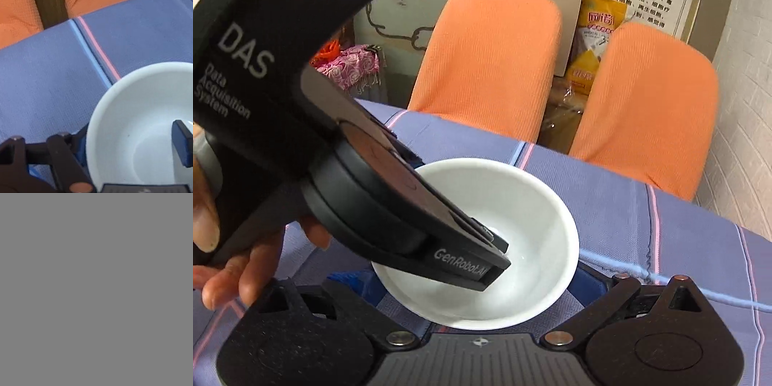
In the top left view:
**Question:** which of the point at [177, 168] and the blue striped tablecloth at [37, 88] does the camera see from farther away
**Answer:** Comparing the blue striped tablecloth at [37, 88] and the point at [177, 168], the more distant object is the blue striped tablecloth at [37, 88].

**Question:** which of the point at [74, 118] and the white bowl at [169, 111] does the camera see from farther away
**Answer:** Comparing the white bowl at [169, 111] and the point at [74, 118], the more distant object is the point at [74, 118].

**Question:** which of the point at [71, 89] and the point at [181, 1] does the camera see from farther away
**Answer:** Comparing the point at [181, 1] and the point at [71, 89], the more distant object is the point at [181, 1].

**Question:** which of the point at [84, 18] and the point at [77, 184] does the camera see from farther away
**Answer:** Comparing the point at [77, 184] and the point at [84, 18], the more distant object is the point at [84, 18].

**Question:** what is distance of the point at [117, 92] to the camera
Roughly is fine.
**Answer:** The distance between the lens and the point at [117, 92] is 12 centimeters.

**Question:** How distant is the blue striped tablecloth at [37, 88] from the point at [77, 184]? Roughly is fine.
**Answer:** From the point at [77, 184] to the blue striped tablecloth at [37, 88] it is 13 centimeters.

